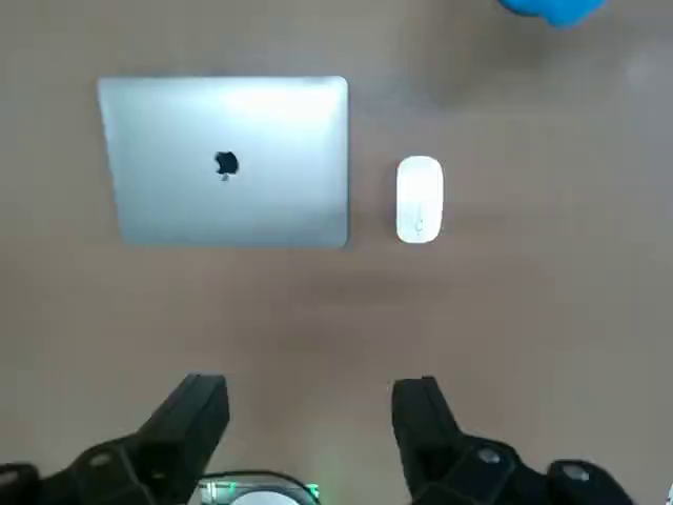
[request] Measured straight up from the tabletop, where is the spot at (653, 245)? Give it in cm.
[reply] 0.0 cm
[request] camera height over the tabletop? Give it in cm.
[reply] 53.6 cm
